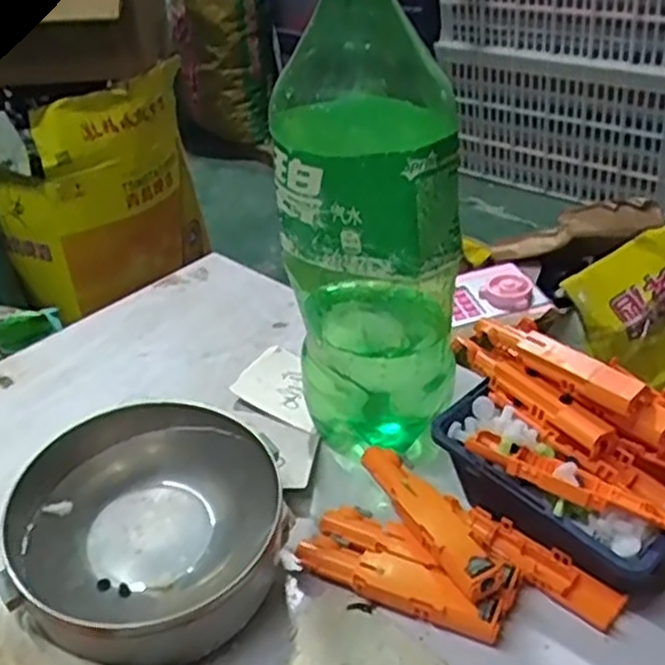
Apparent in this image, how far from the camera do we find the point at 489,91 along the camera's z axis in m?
1.952

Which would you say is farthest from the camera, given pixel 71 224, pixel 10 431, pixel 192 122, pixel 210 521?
pixel 192 122

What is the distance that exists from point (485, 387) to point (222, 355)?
24.9 cm

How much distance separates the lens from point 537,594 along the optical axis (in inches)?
16.62

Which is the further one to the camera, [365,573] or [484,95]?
[484,95]

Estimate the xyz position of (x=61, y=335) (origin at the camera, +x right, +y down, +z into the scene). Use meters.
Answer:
(-0.238, 0.003, 0.677)

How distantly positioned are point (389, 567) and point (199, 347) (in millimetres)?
289

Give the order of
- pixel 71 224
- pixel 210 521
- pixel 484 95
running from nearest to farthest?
pixel 210 521 → pixel 71 224 → pixel 484 95

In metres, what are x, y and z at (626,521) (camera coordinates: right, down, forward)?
(0.154, 0.099, 0.400)

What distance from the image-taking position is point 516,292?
0.763 m

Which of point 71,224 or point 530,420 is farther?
point 71,224

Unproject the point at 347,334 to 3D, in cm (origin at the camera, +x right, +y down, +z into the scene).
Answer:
(1.1, 0.2, 55.8)

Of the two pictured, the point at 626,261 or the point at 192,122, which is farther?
the point at 192,122

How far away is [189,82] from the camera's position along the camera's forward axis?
228.0cm

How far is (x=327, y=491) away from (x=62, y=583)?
0.172m

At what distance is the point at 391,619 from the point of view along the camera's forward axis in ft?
1.380

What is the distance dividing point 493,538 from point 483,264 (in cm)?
45.1

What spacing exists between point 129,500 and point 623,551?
275 mm

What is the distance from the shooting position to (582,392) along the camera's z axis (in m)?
0.434

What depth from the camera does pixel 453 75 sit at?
6.589 ft

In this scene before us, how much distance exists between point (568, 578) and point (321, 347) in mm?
201

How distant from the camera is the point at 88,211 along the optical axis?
1.075 m

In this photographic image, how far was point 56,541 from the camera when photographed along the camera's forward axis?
16.75 inches
